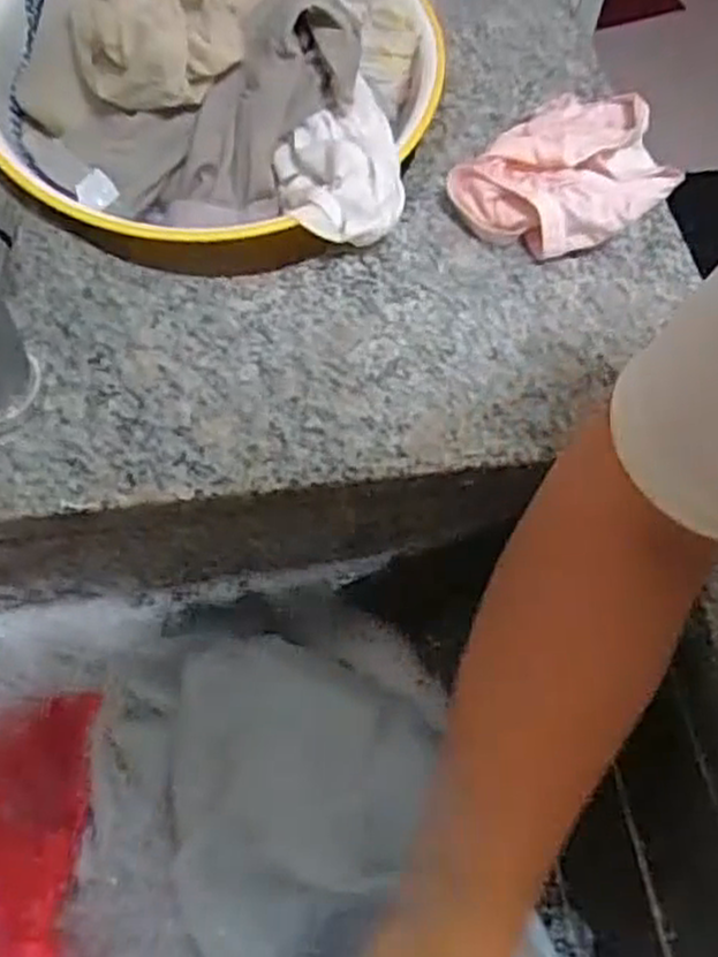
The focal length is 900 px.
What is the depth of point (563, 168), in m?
0.55
